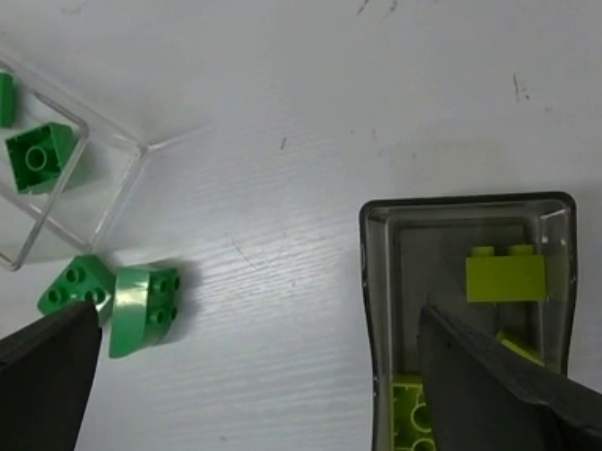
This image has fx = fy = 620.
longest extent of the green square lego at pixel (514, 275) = 32 millimeters.
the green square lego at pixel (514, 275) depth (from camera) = 260 millimeters.
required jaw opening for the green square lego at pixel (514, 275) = 19 millimeters.
